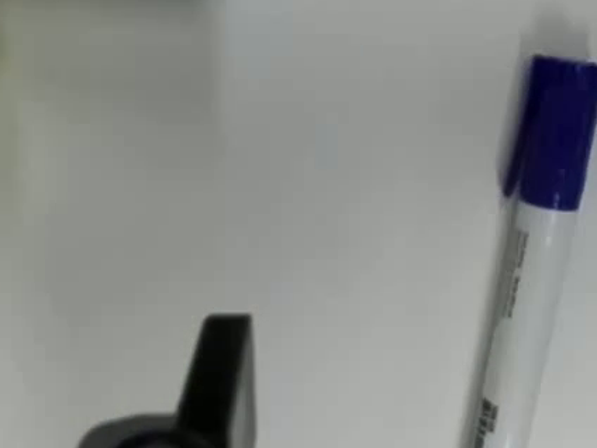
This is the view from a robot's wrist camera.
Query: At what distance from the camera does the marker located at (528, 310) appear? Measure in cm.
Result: 26.7 cm.
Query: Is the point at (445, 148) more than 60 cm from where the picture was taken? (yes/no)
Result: No.
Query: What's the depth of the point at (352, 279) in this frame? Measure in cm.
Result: 28.2 cm.
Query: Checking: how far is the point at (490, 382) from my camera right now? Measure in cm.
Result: 27.7 cm.
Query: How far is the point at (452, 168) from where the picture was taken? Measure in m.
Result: 0.272 m.
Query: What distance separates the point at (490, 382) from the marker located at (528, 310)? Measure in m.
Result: 0.024 m.
